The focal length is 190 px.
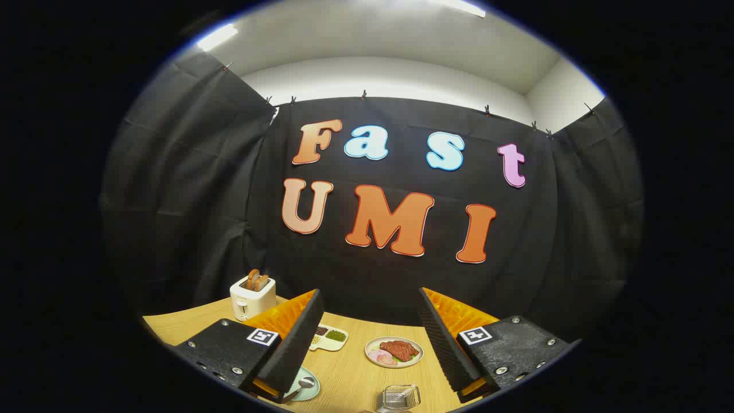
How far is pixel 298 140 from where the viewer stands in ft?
3.443

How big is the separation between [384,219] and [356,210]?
0.486 ft

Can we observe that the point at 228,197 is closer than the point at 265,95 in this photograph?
Yes

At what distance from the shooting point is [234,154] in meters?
0.897

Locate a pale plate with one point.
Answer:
[313,393]

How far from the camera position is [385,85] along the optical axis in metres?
1.017

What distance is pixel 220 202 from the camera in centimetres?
86.5

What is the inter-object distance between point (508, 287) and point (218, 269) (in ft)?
5.471

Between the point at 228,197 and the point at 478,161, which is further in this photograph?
the point at 228,197

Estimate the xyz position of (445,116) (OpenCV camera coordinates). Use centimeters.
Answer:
(41.9, -64.4, 88.2)

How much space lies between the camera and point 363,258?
88.3cm

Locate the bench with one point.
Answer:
[350, 379]

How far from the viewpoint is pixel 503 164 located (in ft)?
2.573

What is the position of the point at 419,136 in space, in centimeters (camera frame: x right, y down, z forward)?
(25.0, -47.2, 89.4)

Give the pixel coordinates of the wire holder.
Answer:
(399, 397)

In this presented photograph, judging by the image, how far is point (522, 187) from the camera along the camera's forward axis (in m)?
0.748

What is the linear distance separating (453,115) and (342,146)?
68.2cm

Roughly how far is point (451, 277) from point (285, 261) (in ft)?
2.974

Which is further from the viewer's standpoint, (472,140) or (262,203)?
(262,203)

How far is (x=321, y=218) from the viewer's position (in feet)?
3.119
